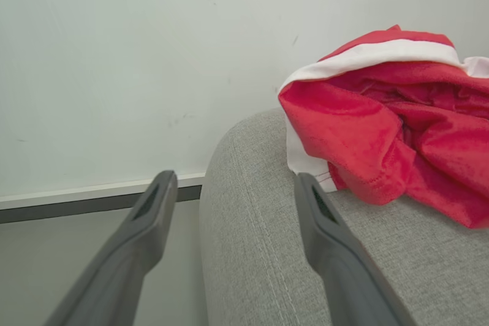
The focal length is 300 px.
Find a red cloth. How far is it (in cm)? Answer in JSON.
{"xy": [418, 129], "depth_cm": 19.6}
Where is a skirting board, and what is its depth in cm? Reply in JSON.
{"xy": [121, 189], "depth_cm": 63.1}
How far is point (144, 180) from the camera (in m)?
0.64
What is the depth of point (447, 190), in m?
0.17
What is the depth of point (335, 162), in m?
0.18
